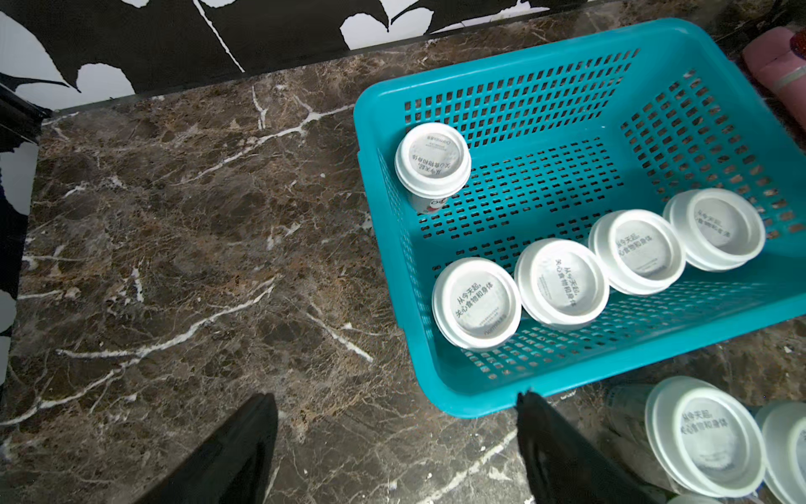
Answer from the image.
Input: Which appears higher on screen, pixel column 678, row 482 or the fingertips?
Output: the fingertips
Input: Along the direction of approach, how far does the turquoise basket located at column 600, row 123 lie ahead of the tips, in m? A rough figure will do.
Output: 0.32 meters
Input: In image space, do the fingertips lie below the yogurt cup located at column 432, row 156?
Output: yes
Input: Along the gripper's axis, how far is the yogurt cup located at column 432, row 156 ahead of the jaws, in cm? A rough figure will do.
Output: 21 centimeters
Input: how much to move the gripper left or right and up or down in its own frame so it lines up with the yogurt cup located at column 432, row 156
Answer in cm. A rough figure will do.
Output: 4 centimeters right and 4 centimeters up
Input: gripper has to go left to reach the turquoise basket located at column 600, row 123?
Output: no
